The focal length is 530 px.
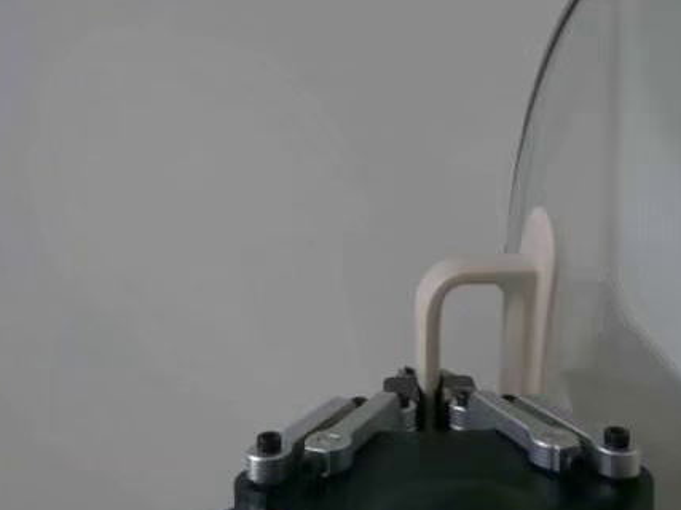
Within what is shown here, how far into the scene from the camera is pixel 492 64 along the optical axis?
0.54 metres

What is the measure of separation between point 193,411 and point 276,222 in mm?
300

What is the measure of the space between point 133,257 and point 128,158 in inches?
4.71

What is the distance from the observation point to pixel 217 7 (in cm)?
54.8

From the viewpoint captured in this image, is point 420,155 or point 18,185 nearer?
point 420,155

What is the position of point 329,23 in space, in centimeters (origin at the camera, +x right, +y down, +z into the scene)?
(-1.0, -23.7, 54.1)

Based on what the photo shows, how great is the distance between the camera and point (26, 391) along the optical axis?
744 mm

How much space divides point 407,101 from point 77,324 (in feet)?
1.63

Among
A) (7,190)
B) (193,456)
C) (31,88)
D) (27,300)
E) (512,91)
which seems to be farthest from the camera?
(193,456)

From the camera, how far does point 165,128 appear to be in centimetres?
59.9

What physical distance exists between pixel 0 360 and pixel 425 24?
0.68 meters

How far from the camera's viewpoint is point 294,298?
0.66m

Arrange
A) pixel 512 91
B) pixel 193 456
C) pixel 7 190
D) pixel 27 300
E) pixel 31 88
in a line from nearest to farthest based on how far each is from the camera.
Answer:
pixel 512 91, pixel 31 88, pixel 7 190, pixel 27 300, pixel 193 456

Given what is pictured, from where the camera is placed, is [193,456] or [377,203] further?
[193,456]

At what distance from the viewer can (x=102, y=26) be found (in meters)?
0.57

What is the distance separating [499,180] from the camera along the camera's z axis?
1.897ft

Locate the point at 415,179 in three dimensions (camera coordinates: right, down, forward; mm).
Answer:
(86, -85, 588)

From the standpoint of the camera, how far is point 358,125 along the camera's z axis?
574 millimetres

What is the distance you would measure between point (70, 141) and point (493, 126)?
46.9 cm

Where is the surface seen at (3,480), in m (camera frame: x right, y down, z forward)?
(-0.482, 0.326, 0.807)

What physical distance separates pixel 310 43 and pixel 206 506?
2.141ft

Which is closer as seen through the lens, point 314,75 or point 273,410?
point 314,75

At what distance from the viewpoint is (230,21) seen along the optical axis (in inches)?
21.71
